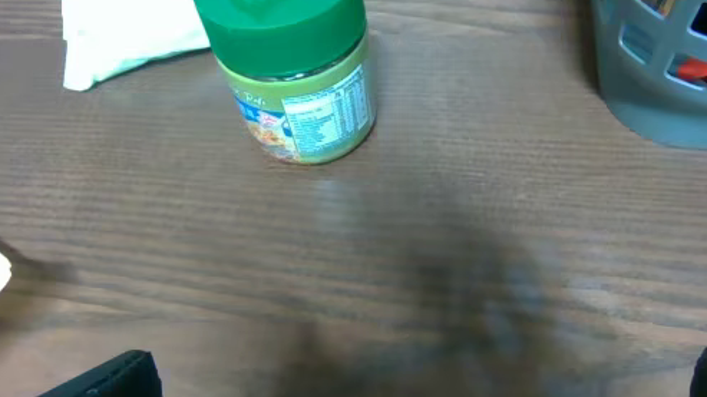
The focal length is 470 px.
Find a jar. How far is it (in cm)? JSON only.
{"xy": [288, 55], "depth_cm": 17.8}
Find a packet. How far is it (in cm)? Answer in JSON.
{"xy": [126, 20], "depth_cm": 27.1}
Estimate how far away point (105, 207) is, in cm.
23.1
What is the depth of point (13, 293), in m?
0.210
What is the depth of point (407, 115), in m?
0.249
